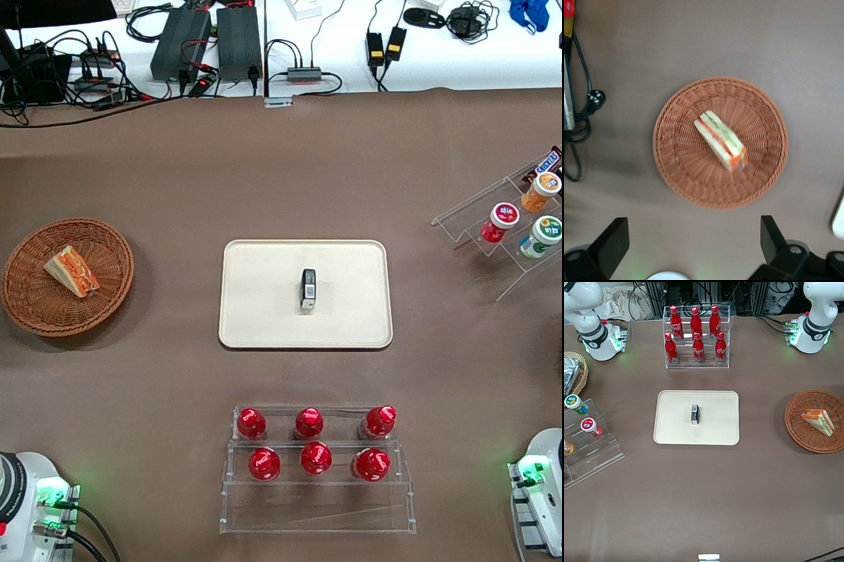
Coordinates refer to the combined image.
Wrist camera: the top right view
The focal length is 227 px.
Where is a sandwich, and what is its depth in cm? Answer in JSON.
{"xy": [719, 142], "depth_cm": 44.1}
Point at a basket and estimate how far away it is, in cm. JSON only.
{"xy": [677, 168], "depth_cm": 52.8}
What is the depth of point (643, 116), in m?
0.530
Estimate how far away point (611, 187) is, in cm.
56.2
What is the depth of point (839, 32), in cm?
50.7
